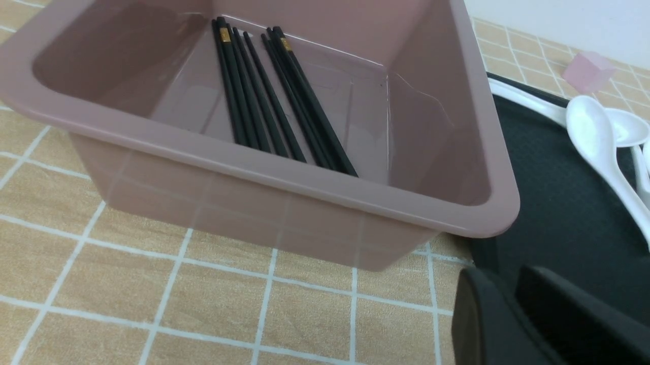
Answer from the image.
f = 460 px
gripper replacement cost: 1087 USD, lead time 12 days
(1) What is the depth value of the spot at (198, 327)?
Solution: 21.7 centimeters.
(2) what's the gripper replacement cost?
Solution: The gripper replacement costs 1087 USD.
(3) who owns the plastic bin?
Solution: Can't tell who owns the bin from a photo.
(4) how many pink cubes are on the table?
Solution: just one
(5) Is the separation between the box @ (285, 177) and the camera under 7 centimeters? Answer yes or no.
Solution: no
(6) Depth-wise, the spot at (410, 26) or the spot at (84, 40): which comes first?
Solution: The spot at (84, 40) is the nearer one.
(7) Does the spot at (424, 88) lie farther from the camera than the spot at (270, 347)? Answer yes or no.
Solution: yes
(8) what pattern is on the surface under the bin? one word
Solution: Grid
